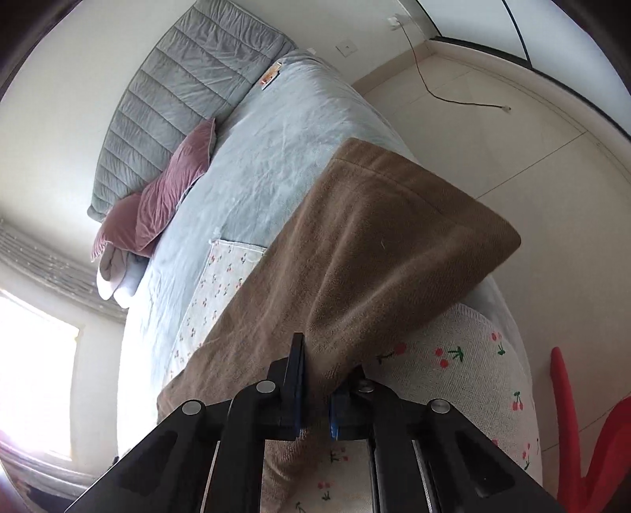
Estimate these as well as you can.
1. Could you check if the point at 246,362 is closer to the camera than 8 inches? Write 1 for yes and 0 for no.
1
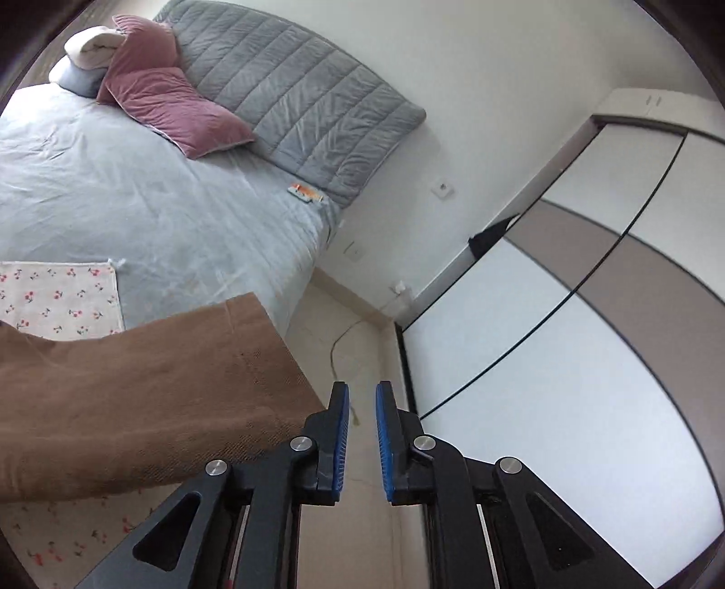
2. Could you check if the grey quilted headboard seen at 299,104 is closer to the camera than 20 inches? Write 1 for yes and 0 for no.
0
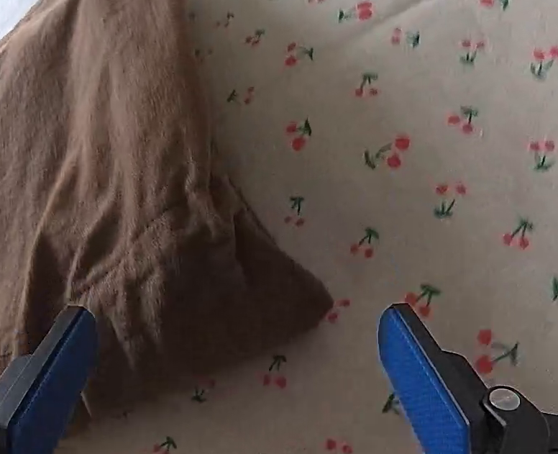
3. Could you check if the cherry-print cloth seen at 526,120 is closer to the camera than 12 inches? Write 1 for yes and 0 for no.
1
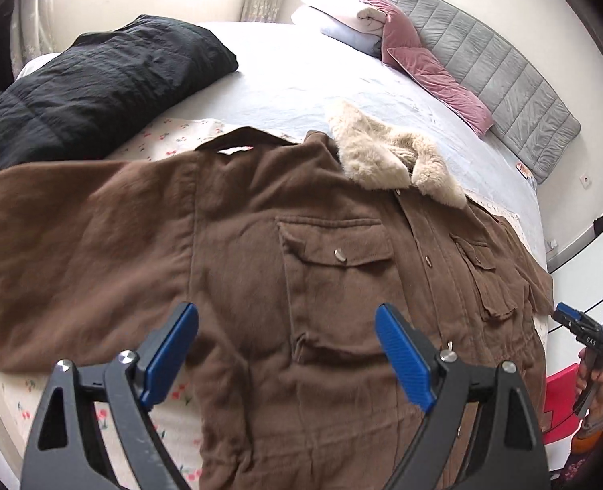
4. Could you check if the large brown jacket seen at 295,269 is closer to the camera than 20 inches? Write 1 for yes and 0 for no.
1
